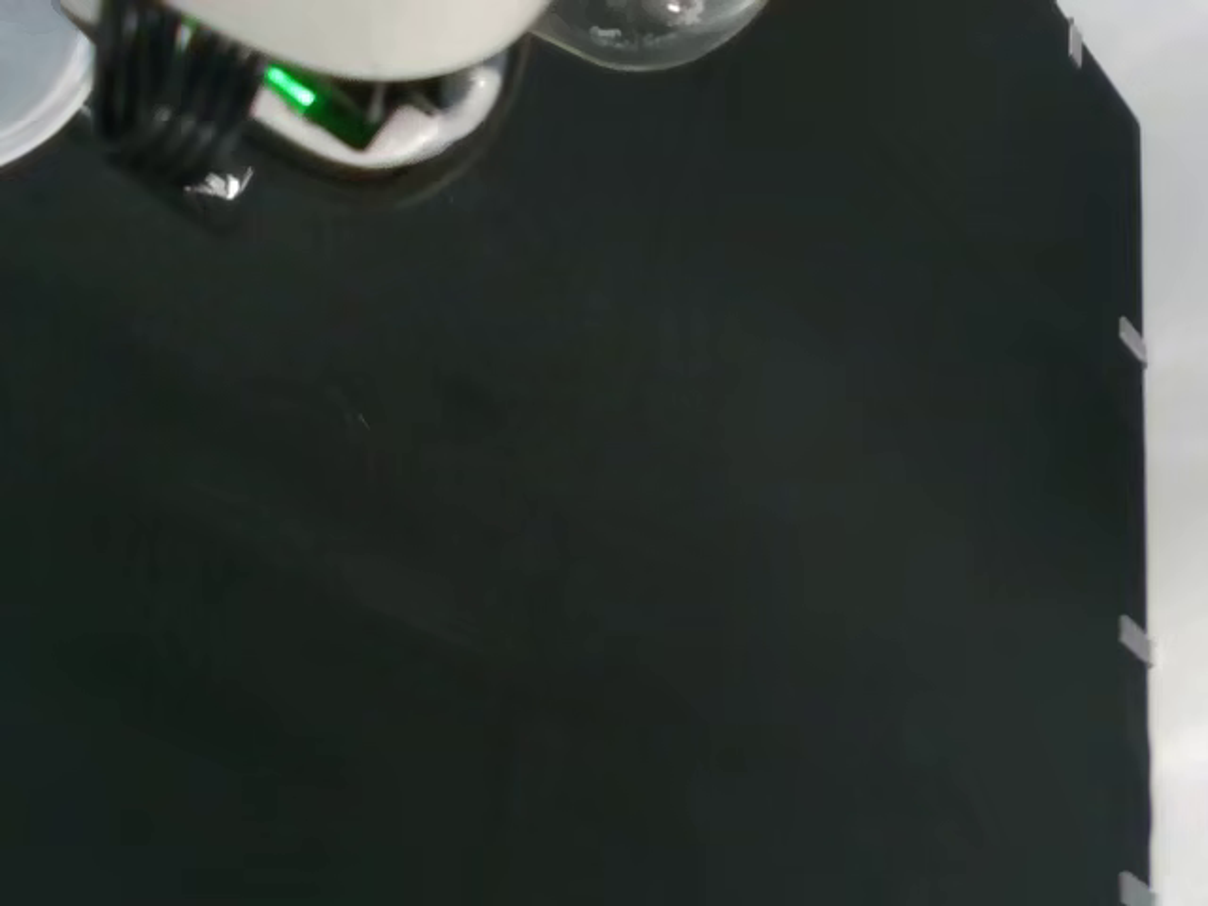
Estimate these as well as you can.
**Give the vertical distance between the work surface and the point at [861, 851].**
0.0 centimeters

